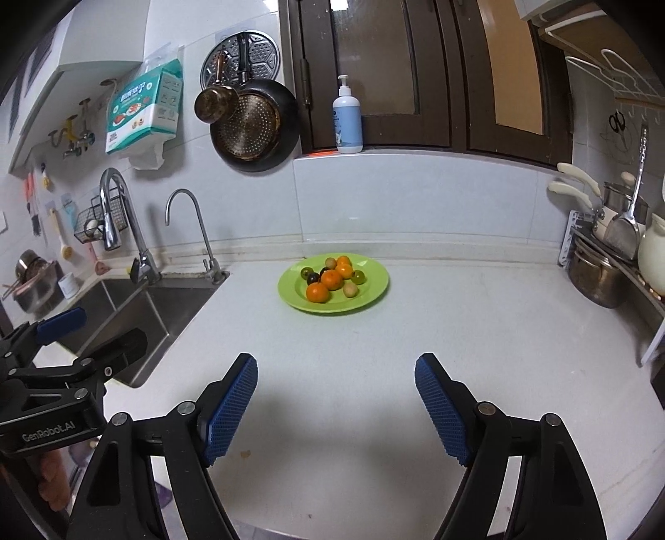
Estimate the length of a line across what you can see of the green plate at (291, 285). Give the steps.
Physical span: about 22.1 cm
Edge pixels: (277, 285), (388, 281)
Span in pixels = sqrt((388 - 277)^2 + (285 - 281)^2) = 111 px
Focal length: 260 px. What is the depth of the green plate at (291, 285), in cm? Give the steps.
Depth = focal length * physical span / span in pixels = 260 * 22.1 / 111 = 51.8 cm
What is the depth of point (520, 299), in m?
0.427
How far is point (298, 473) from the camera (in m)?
0.219
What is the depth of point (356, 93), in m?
0.491
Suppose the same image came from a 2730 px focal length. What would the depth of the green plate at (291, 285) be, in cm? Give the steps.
Depth = focal length * physical span / span in pixels = 2730 * 22.1 / 111 = 543.5 cm
